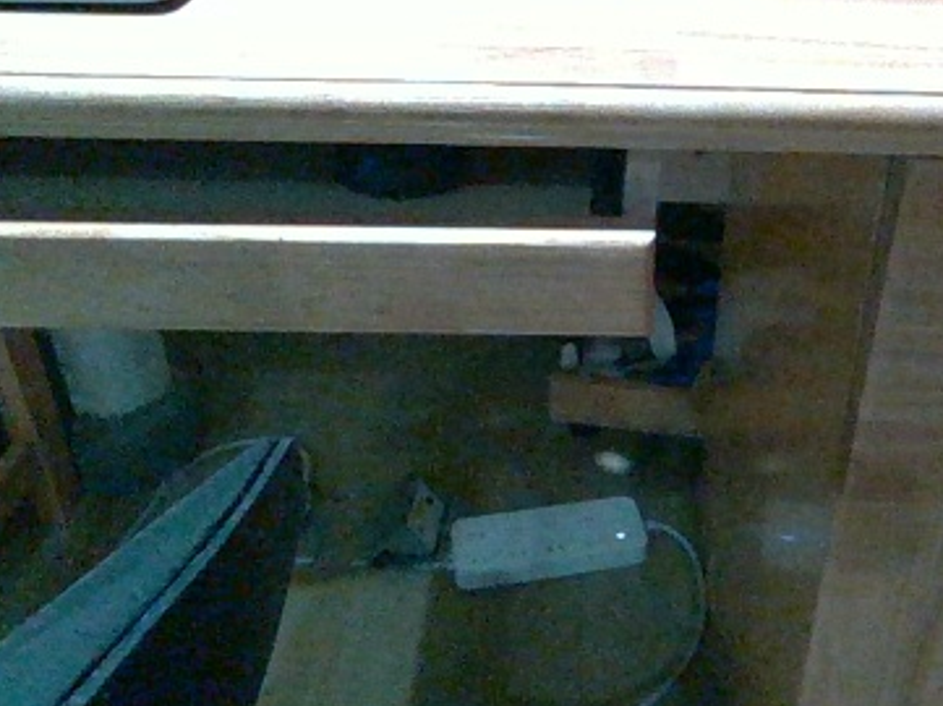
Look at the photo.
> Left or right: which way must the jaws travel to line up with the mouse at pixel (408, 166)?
left
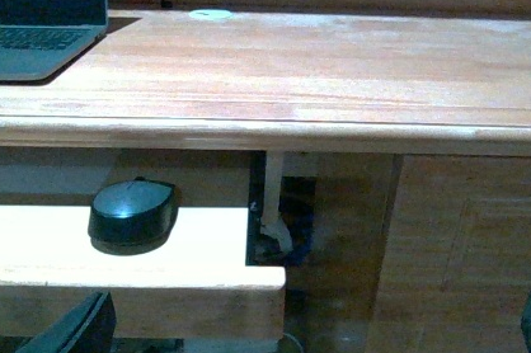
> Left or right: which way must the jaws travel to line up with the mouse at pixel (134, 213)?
left
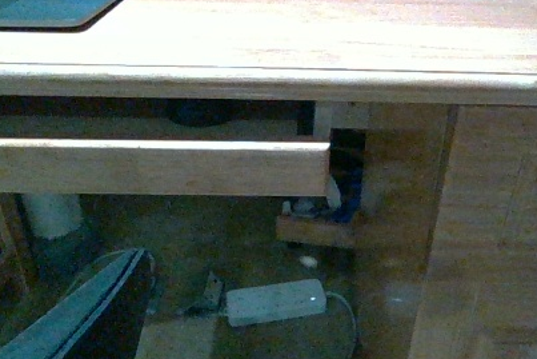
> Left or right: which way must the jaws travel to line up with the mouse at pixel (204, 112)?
left
